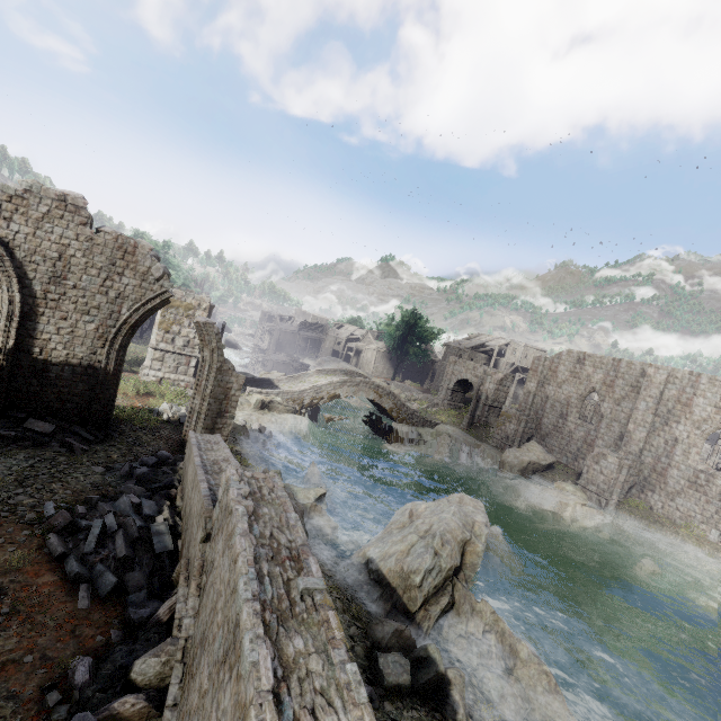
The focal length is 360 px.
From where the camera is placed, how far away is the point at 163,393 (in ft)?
67.6

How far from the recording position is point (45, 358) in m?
11.7

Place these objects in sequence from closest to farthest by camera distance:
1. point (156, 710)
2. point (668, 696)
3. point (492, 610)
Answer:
point (156, 710) → point (492, 610) → point (668, 696)

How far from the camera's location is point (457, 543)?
1146 cm

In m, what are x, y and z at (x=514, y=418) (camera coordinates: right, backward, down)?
(14.00, -32.81, 5.28)

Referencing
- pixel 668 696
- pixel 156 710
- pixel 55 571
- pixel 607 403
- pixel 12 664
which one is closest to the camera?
pixel 156 710

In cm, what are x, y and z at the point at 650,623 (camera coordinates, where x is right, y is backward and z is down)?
(1206, -1499, 1094)

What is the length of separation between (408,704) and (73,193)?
15.9 m

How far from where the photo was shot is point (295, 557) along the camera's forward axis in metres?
4.04

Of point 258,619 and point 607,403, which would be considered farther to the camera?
point 607,403

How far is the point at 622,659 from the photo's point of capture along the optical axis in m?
12.8

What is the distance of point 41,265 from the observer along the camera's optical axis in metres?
11.1

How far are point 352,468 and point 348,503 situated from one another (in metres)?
5.72

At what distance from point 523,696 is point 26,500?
12.4 m

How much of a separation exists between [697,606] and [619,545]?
14.1 feet

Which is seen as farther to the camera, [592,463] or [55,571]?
[592,463]

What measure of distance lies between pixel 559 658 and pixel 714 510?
17963 mm

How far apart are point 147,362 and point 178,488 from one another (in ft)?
53.5

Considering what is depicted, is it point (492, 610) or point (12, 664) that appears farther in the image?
point (492, 610)

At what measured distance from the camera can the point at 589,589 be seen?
16594mm

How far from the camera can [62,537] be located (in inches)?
292

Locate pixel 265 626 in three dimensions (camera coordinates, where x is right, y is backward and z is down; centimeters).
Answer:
(-80, -304, 225)

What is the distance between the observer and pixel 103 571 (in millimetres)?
6715
